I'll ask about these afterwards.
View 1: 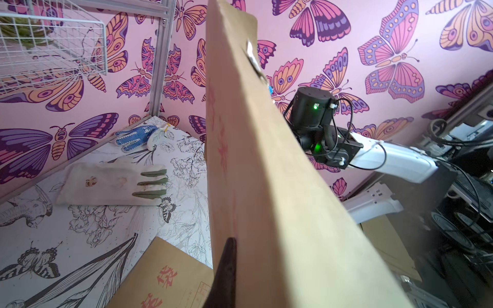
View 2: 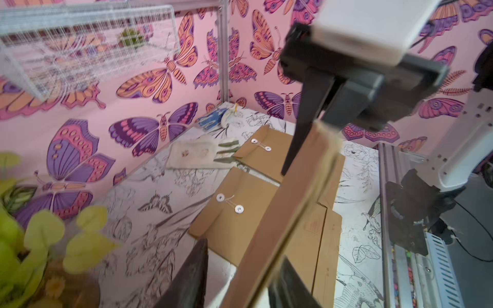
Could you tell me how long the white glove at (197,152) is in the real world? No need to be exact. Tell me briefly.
Roughly 24 centimeters.
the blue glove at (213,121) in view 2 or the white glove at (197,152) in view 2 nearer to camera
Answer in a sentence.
The white glove is closer.
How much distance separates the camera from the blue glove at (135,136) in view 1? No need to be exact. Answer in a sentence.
It's roughly 66 centimeters from the lens.
